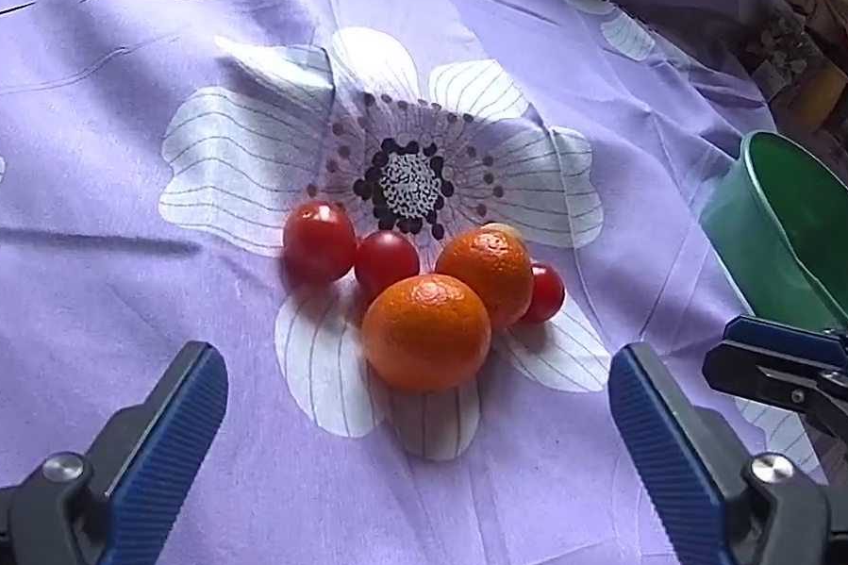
The green bowl at (x=839, y=268) stays put; if you carried the small red tomato at (x=316, y=234) there, would you move it right or left across the image?
Answer: right
If the robot picked up the green bowl at (x=839, y=268) and set it down at the purple flowered cloth at (x=1, y=154), would the object move farther from the camera or closer to the camera?
Answer: closer
Tell me which way the purple flowered cloth at (x=1, y=154) should move sideways to be centred in the frame.
Answer: right
Please say whether the small red tomato at (x=316, y=234) is too wide for gripper fingers that open to 4 cm. Yes or no?
Answer: no
With respect to the small red tomato at (x=316, y=234), where is the green bowl at (x=839, y=268) in depth from the camera: closer or farther?
Answer: farther
